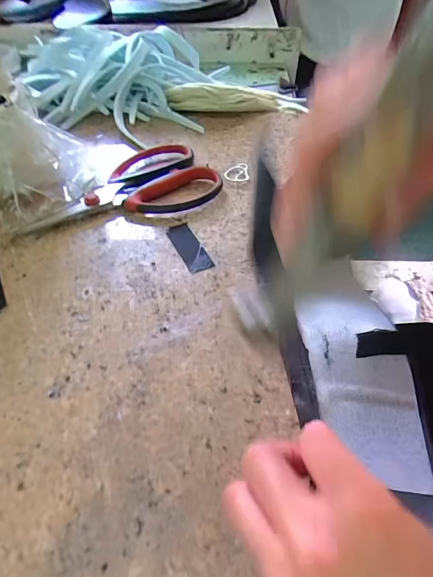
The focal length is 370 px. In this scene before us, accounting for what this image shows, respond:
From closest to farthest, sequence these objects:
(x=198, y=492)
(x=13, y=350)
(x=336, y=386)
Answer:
(x=198, y=492), (x=336, y=386), (x=13, y=350)

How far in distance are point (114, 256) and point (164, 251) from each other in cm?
4.0

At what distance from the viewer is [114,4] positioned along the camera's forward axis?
2.264ft

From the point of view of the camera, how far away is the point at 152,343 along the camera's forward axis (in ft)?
0.820

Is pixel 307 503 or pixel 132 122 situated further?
pixel 132 122

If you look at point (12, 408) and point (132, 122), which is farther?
point (132, 122)

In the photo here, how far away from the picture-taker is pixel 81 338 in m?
0.252

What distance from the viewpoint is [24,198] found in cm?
32.3

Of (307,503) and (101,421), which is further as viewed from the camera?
(101,421)

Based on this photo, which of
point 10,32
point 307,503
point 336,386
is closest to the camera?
point 307,503

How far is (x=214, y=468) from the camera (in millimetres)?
201

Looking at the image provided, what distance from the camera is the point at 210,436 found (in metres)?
0.212

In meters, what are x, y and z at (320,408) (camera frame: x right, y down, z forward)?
(0.060, 0.069, 0.213)

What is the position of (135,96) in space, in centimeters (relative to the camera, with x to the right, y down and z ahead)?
(-10.1, -24.0, 46.4)

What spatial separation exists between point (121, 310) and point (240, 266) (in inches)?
3.84

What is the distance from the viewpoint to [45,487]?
0.195 m

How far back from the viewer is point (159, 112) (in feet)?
1.461

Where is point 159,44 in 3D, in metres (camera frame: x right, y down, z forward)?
(-0.075, -0.318, 0.484)

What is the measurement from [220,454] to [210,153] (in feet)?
1.006

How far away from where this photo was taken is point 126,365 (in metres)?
0.239

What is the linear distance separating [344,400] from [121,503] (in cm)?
13.2

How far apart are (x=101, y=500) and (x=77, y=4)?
78.6 centimetres

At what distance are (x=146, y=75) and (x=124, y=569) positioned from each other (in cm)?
47.0
